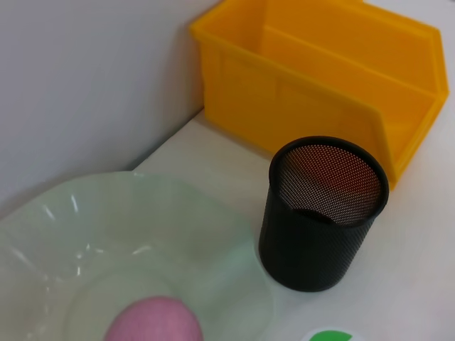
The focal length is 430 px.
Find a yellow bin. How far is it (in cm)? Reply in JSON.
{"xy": [350, 70], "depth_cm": 46.5}
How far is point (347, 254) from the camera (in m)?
0.325
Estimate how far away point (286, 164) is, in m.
0.336
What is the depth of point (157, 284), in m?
0.362
